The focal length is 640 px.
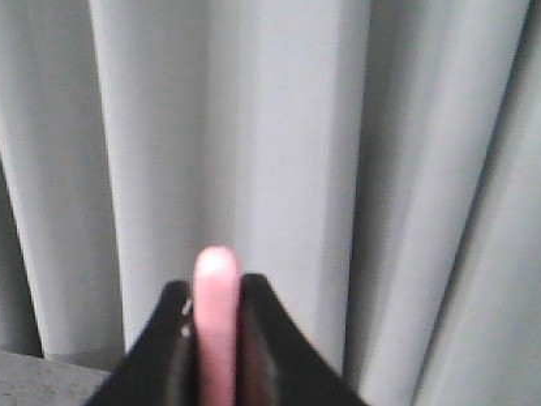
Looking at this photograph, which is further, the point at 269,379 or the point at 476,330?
the point at 476,330

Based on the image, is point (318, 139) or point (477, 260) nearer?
point (318, 139)

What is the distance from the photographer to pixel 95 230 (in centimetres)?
54.1

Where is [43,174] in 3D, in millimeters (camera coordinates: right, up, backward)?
(-176, 22, -486)

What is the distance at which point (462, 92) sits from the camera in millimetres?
376

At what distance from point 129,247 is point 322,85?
0.645 feet

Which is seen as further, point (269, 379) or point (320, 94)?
point (320, 94)

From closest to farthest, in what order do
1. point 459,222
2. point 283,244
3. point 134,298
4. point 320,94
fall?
point 320,94
point 459,222
point 283,244
point 134,298

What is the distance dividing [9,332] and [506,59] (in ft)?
1.58

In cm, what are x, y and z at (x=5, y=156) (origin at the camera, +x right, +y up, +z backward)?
(-19.9, 3.5, -46.7)

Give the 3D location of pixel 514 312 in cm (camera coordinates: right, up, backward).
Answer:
(16.3, -7.3, -46.1)

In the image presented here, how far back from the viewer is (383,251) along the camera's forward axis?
47.1 centimetres

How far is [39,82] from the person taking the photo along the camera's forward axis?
0.45 metres

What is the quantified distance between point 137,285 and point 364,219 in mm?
183

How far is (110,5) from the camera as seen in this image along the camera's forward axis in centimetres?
37.2

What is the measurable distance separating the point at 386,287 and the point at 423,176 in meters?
0.10

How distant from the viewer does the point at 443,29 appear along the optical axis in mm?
365

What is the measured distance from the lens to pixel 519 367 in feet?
1.65

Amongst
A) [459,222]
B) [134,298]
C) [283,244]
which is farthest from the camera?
[134,298]

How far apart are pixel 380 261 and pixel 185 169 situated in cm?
15.5

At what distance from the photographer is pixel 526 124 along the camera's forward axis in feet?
1.26

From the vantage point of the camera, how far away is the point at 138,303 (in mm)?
520

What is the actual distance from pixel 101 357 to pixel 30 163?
217 mm
